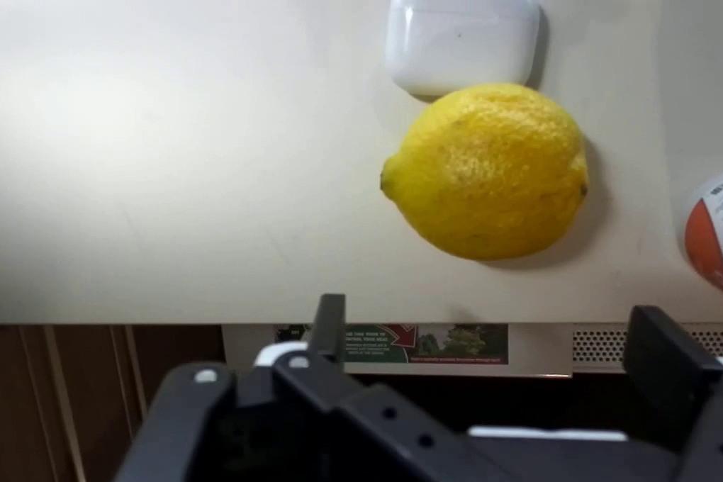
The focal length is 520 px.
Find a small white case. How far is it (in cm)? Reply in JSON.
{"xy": [461, 41], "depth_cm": 20.6}
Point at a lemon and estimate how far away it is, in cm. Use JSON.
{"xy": [483, 174], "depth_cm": 17.6}
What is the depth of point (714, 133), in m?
0.215
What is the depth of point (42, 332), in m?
0.657
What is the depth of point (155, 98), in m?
0.245
